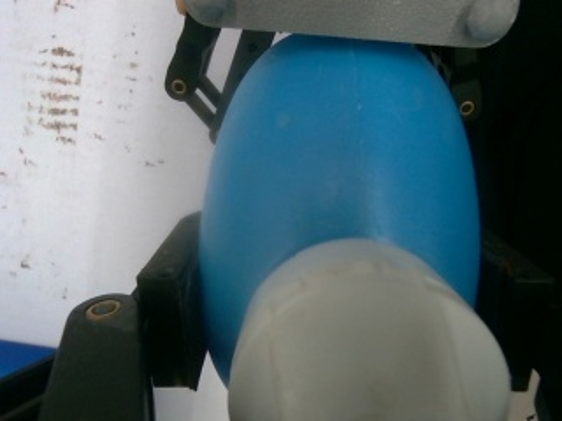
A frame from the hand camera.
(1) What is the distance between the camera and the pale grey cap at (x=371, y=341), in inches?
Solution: ~2.0 in
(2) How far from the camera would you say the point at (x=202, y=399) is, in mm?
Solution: ~363 mm
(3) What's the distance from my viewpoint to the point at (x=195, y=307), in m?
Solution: ~0.079 m
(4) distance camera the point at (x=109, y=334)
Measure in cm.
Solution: ~6.4 cm
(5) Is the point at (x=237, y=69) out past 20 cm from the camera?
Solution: No
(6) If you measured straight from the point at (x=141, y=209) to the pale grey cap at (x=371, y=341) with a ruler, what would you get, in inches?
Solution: ~11.8 in
